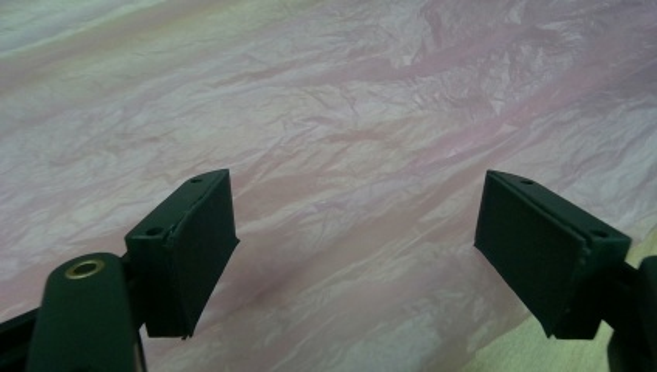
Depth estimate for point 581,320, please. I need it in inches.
2.5

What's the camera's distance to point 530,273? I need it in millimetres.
73

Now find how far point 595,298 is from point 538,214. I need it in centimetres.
1.8

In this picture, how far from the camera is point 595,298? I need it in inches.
2.4

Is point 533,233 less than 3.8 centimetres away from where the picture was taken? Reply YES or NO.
NO

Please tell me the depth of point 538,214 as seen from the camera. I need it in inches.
2.8

